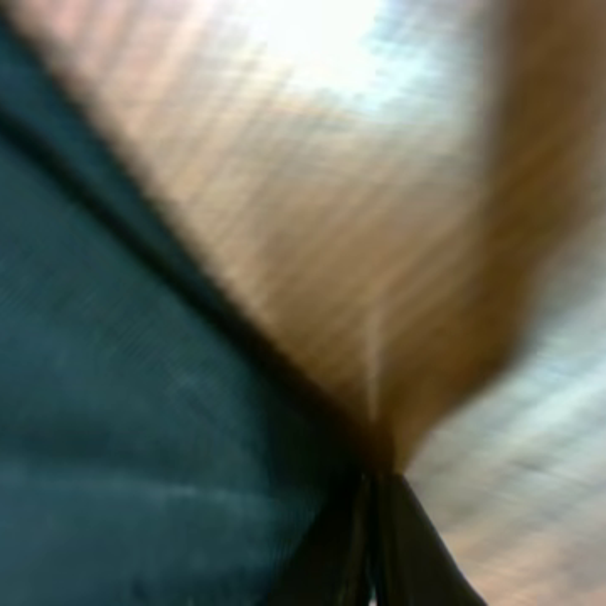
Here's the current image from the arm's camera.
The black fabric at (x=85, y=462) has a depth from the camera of 10.7 cm.
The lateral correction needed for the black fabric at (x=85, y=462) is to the left.
